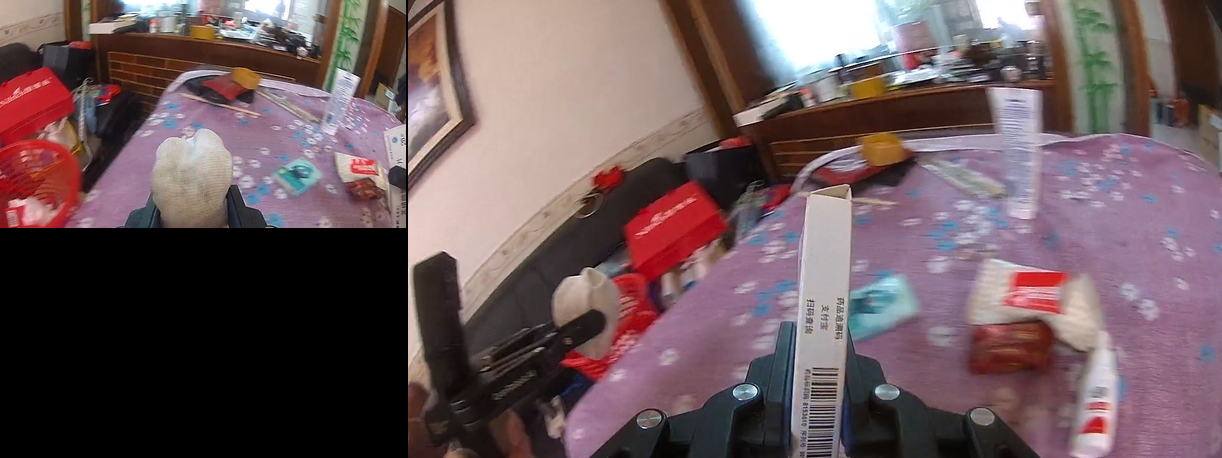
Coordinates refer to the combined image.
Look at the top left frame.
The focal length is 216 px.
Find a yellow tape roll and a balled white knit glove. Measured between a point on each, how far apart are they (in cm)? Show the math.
Yellow tape roll: pixel (244, 77), depth ≈ 51.2 cm
Balled white knit glove: pixel (192, 178), depth ≈ 9.7 cm
Offset in the image plane ≈ 20.5 cm
Depth offset = 51.2 − 9.7 = 41.5 cm
Straight-line distance = √(offset in the image plane² + depth offset²) = √(20.5² + 41.5²) = 46.3 cm
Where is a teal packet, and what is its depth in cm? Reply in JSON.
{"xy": [295, 176], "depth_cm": 30.1}
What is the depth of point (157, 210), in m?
0.093
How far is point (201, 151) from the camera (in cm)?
10.9
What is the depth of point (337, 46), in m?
0.849
